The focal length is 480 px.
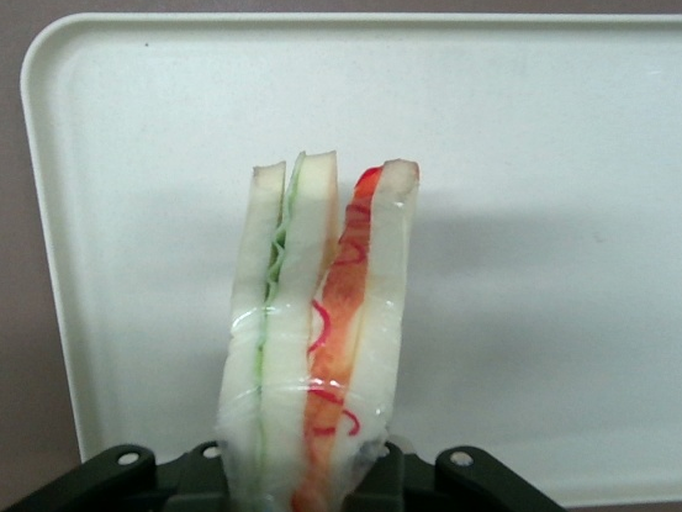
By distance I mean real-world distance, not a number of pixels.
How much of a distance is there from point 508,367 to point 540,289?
1.91 inches

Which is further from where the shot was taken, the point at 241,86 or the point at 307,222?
the point at 241,86

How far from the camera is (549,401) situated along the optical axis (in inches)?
10.98

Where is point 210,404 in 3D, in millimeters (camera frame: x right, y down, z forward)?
(-73, 83, 268)

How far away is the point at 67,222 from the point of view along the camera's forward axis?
0.791 feet

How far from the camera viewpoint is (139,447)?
0.108m

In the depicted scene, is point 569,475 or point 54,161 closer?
point 54,161

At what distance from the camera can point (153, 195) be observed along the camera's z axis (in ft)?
0.789

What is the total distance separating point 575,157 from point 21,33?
0.904ft

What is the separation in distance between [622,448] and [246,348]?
0.280m

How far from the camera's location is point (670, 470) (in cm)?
29.4

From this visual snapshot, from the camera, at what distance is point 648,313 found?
27.0cm

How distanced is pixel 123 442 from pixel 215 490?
0.205 m

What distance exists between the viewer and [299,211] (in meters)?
0.131

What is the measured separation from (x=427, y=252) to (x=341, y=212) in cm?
6.0

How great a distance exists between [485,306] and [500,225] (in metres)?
0.046

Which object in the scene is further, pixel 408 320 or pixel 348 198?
pixel 408 320

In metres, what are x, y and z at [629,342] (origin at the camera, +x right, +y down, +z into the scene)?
(0.168, 0.050, 0.273)

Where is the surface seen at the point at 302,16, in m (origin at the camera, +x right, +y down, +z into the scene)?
(-0.018, -0.111, 0.223)

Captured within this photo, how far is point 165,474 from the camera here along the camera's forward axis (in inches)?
4.21

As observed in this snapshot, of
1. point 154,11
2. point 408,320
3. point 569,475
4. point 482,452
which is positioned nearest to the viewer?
point 482,452

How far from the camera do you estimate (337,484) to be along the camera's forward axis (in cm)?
9.9

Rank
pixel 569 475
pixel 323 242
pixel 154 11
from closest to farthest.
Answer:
pixel 323 242
pixel 154 11
pixel 569 475
